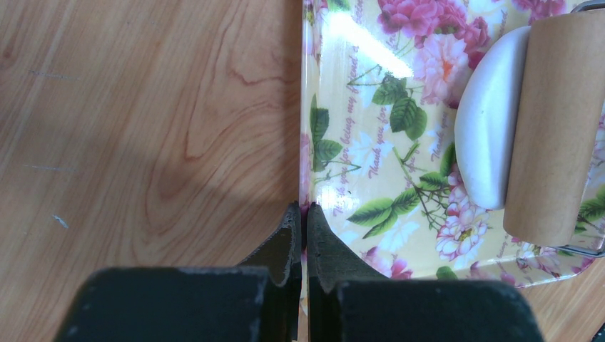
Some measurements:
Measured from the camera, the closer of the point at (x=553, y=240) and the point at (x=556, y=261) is the point at (x=553, y=240).
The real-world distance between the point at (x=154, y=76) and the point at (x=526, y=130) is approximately 16.5 cm.
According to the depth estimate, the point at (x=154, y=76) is 11.9 cm from the camera.
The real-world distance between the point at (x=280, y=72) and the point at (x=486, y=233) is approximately 15.9 cm.
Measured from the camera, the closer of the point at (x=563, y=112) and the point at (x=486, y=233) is the point at (x=563, y=112).
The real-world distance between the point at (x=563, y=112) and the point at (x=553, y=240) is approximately 6.3 cm.
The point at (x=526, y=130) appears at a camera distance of 14.4 cm.
